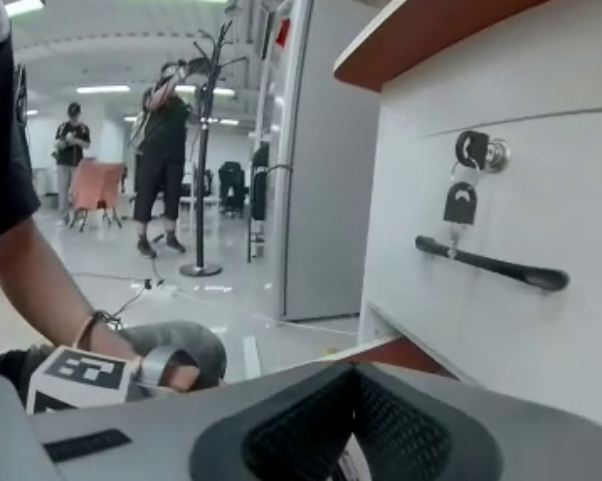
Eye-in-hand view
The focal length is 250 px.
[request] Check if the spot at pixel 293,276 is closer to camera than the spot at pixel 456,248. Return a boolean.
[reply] False
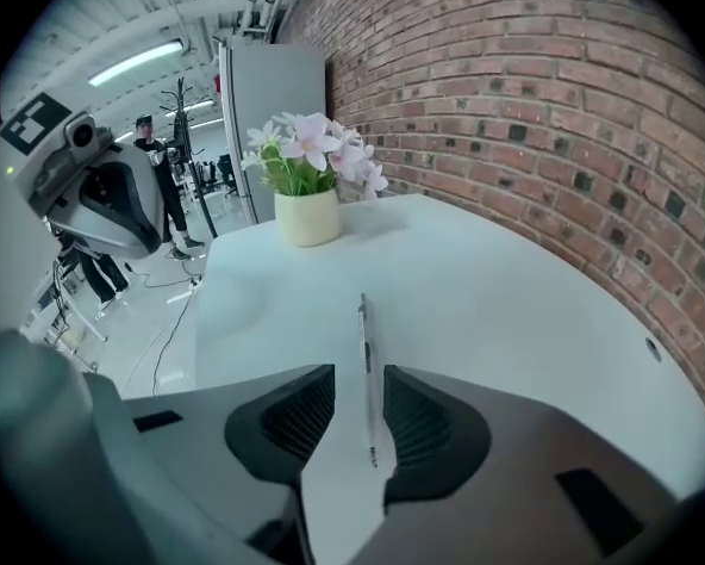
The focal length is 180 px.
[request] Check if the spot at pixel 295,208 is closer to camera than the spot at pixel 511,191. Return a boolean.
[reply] True
